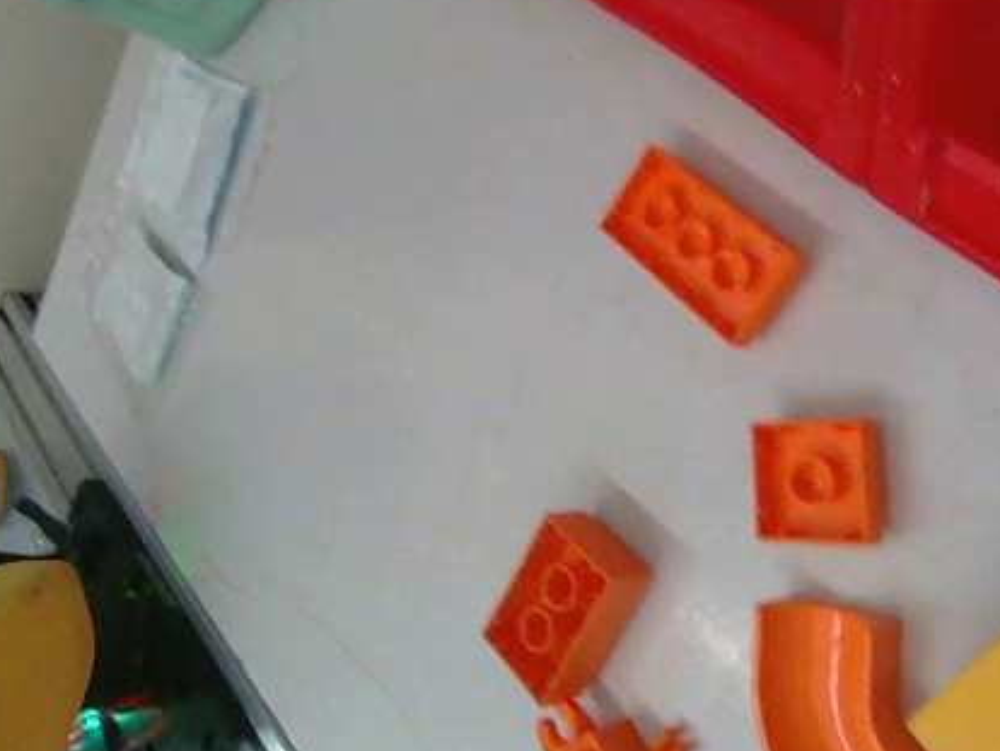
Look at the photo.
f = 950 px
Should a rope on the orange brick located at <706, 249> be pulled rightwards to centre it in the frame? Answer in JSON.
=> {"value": "no"}
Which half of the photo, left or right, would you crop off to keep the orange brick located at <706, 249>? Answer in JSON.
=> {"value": "left"}
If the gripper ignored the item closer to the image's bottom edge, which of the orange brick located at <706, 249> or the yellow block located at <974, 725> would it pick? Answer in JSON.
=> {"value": "the orange brick"}
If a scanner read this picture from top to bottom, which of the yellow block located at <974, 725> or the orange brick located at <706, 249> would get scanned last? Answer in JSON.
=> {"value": "the yellow block"}
